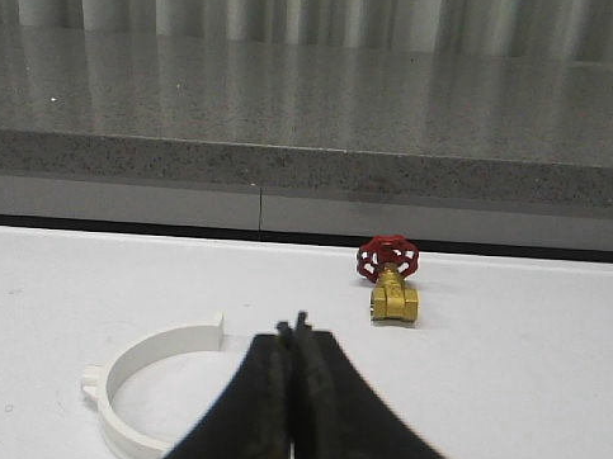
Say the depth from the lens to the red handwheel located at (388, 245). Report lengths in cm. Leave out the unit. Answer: 51.5
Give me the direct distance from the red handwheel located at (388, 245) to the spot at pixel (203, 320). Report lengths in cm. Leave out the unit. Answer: 16.2
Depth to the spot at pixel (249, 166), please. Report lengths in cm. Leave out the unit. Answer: 57.1
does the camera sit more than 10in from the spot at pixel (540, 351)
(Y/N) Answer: Y
